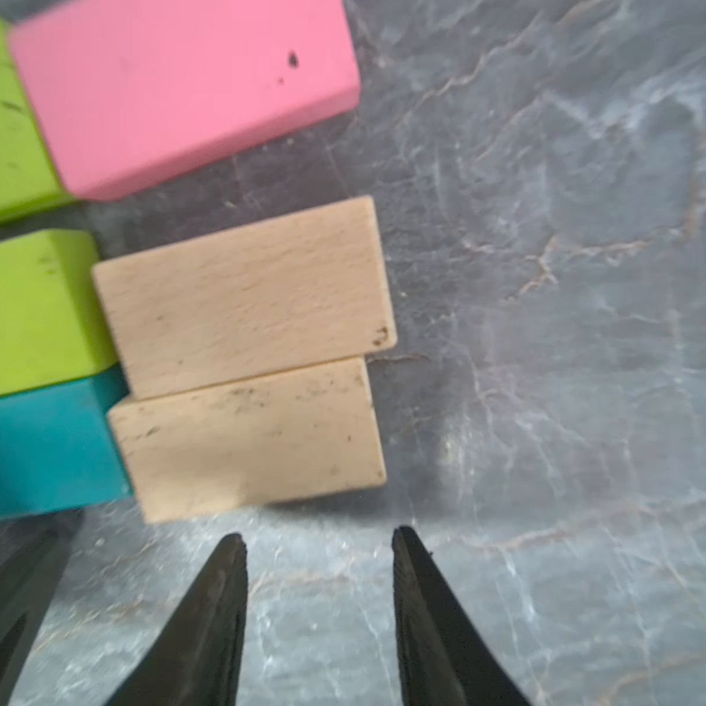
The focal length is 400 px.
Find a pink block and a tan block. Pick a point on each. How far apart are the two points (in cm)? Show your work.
Pink block: pixel (159, 84), depth ≈ 7.4 cm
Tan block: pixel (273, 437), depth ≈ 9.0 cm
Difference across the image ≈ 6.8 cm
Depth difference = 9.0 - 7.4 = 1.6 cm
Distance = sqrt(difference across the image^2 + depth difference^2) = sqrt(6.8^2 + 1.6^2) = 7.0 cm
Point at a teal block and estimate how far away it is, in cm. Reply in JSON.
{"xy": [18, 454], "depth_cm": 9.4}
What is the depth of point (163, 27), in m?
0.072
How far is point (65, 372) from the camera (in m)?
0.090
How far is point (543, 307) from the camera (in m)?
0.092
